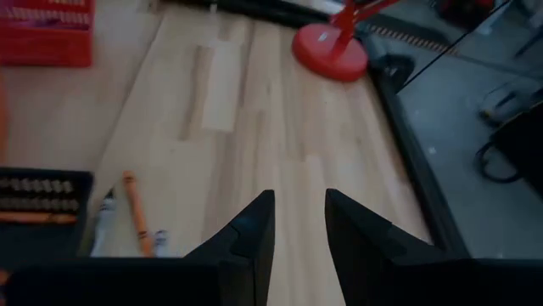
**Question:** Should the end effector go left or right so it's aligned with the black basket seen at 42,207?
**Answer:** left

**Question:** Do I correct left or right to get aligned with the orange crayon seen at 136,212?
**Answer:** left

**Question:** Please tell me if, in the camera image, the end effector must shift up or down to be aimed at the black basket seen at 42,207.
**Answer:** down

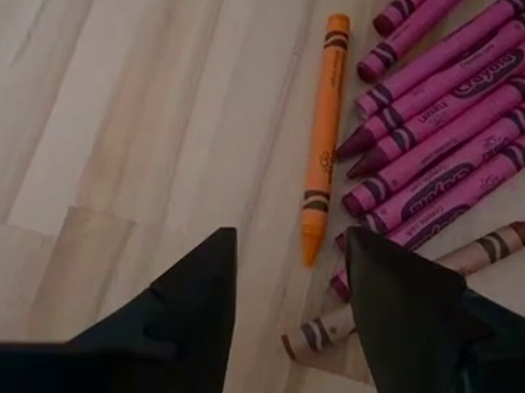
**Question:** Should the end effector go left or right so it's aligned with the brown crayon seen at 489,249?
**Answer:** right

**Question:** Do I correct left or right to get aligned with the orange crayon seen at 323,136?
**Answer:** right

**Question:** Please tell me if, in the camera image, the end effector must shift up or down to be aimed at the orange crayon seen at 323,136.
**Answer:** up

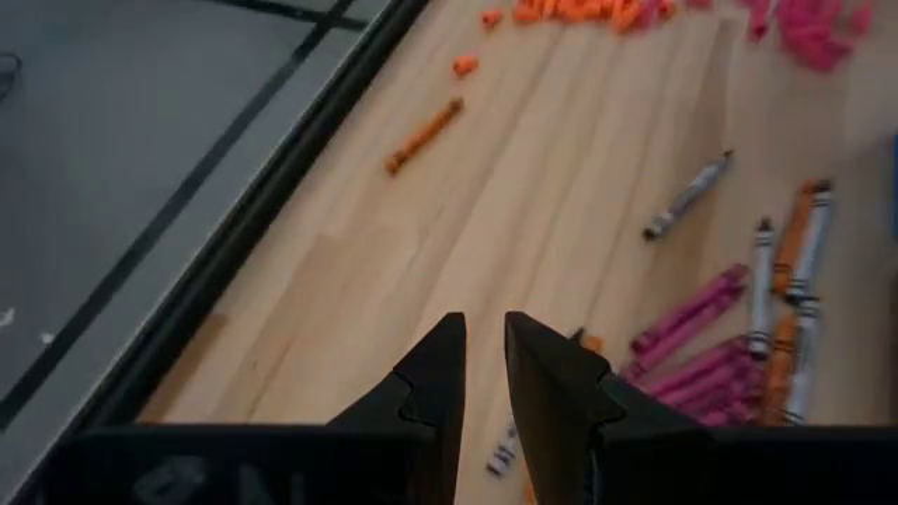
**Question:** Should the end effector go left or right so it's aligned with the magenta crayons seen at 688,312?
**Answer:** right

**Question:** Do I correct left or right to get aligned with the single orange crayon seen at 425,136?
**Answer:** left

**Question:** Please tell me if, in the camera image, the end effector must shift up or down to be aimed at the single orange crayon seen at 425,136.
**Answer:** up

